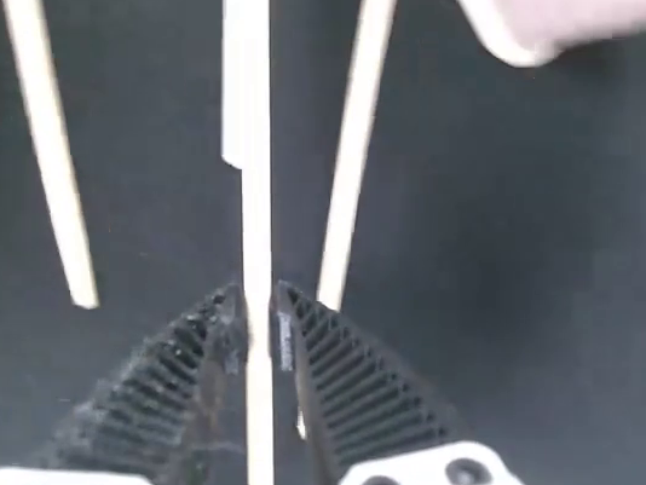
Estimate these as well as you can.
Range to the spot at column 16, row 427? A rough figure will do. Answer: 17 cm
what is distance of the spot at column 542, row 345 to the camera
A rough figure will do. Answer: 23 cm
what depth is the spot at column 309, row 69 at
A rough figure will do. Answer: 18 cm
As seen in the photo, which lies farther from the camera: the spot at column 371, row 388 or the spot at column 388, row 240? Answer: the spot at column 388, row 240
